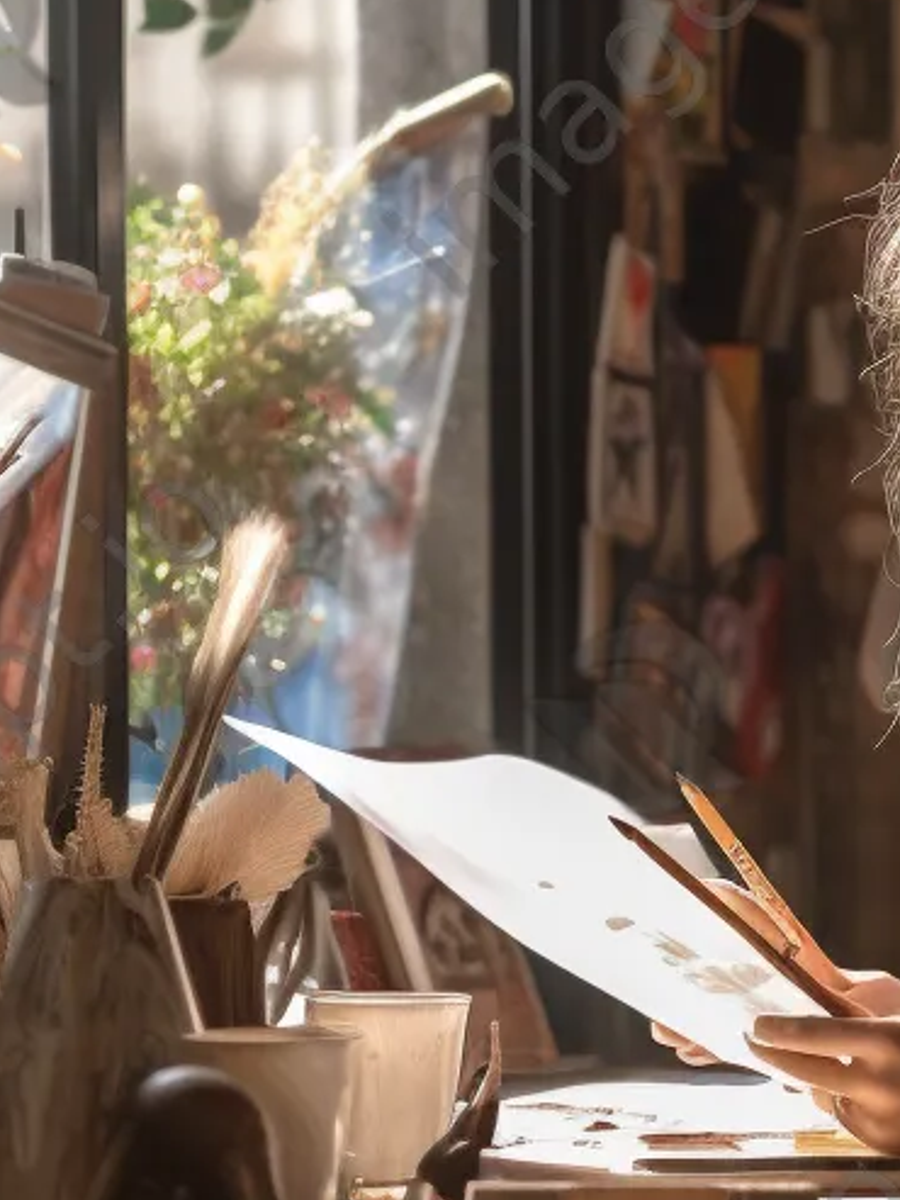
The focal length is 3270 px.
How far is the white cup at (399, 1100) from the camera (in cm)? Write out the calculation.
Endpoints: (388, 992), (388, 1186)
True size ≈ 10.1 cm
Size in the image = 1186 − 992 = 194 px
Distance from the camera = focal length × true size / size in the image = 3270 × 10.1 / 194 = 170.2 cm
